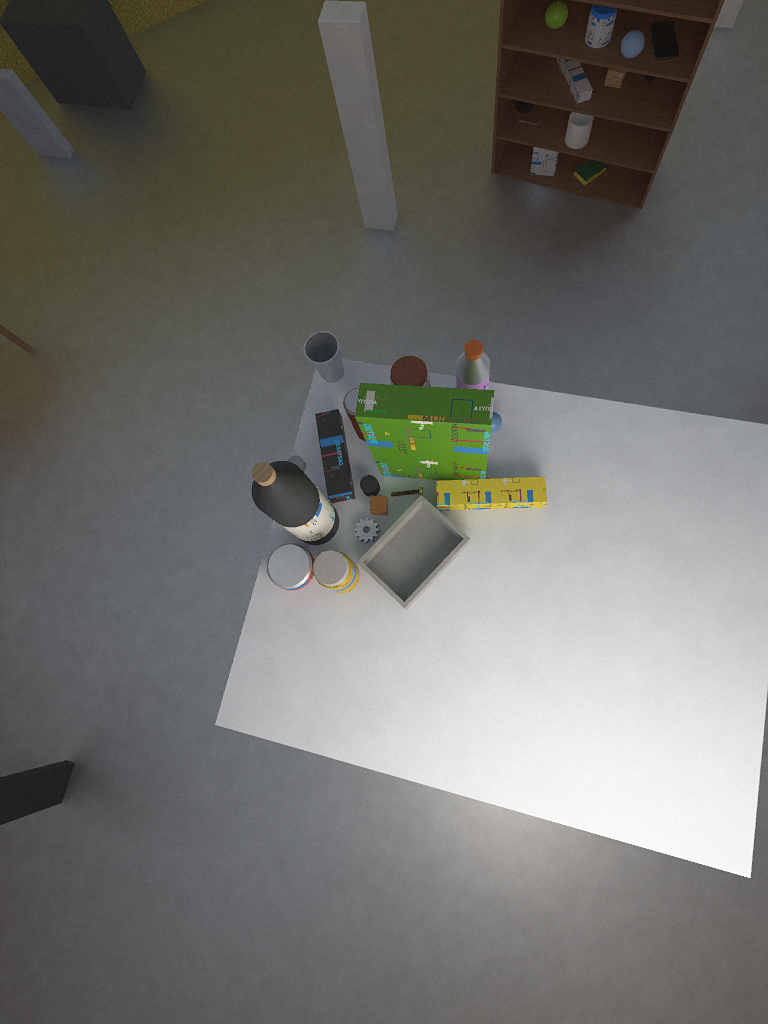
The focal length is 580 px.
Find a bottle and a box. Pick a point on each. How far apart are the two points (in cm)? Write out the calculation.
Bottle: at (294, 502), depth ≈ 86.1 cm
Box: at (426, 430), depth ≈ 85.7 cm
Gap across the image ≈ 22.2 cm
Depth gap = 86.1 - 85.7 = 0.4 cm
Straight-line distance = √(gap across the image² + depth gap²) = √(22.2² + 0.4²) = 22.2 cm
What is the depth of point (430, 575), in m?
1.013
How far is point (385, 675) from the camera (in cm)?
102.0
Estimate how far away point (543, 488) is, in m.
1.026
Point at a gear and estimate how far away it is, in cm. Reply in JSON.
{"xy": [367, 525], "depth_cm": 107.6}
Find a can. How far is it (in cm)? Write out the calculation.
Pixel: (290, 566)
Edge pixels: (290, 543), (290, 590)
Span in the image = 590 - 543 = 47 px
Real span ≈ 8.5 cm
Distance from the camera = focal length × real span / span in the image = 580 × 8.5 / 47 = 104.9 cm
